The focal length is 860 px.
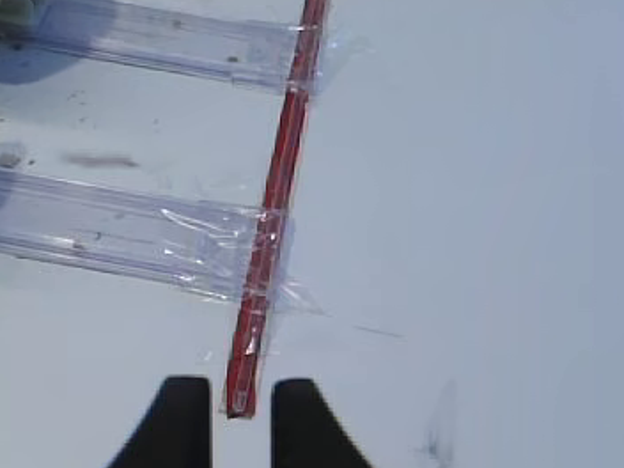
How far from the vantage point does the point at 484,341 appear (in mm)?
327

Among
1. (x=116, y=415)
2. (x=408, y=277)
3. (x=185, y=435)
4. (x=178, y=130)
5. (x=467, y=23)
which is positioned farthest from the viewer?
(x=467, y=23)

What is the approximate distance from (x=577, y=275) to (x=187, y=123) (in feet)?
0.558

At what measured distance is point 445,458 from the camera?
0.301 m

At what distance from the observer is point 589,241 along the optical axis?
358mm

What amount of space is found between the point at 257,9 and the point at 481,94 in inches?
4.44

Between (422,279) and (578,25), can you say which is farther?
(578,25)

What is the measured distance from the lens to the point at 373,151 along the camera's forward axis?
1.221 feet

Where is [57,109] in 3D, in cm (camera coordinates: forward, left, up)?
(36.5, 11.0, 5.4)

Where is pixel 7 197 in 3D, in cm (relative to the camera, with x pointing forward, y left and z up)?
(33.7, 12.1, 1.4)

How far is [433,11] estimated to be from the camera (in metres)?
0.426

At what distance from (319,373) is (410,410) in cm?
3.4

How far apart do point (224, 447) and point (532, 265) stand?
0.465 feet

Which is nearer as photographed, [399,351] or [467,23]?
[399,351]

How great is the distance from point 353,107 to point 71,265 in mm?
143

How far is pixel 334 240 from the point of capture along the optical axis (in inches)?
13.56

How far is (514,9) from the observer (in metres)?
0.433

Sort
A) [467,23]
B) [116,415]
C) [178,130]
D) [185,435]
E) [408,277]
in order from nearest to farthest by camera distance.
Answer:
[185,435]
[116,415]
[408,277]
[178,130]
[467,23]

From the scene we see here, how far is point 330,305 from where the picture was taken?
1.076 ft

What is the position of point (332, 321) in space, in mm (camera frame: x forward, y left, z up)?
(324, -7, -33)

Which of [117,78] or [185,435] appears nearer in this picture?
[185,435]

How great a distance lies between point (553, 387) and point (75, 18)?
10.32 inches

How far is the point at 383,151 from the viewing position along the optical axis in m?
0.373
